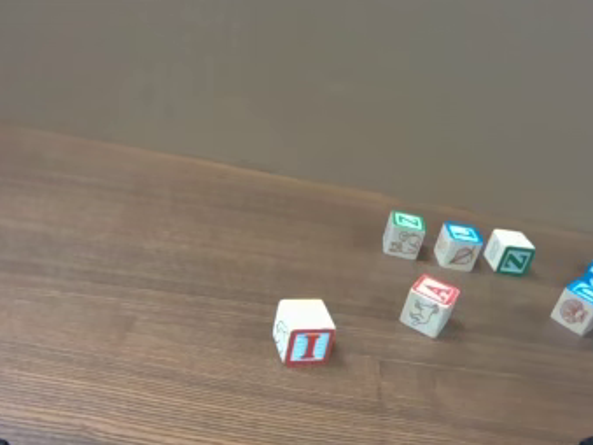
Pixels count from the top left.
Does the green-faced cube at (509, 254) have a width larger than 3 cm? Return JSON. Answer: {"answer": true}
Do you think the cream cube at (431, 300) is too wide for the gripper fingers if they open to 5 cm? Return JSON. Answer: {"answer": false}
depth check: moving the green-faced cube at (509, 254) to the red-numbered cube at (303, 324), does it go closer to the camera or farther from it? Return JSON. Answer: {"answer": "closer"}
Which vertical direction in the frame gets the red-numbered cube at (303, 324) over to the green-faced cube at (509, 254)? Return JSON. Answer: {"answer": "up"}
If the fingers spread to 10 cm, is the red-numbered cube at (303, 324) narrow enough for them? Return JSON. Answer: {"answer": true}
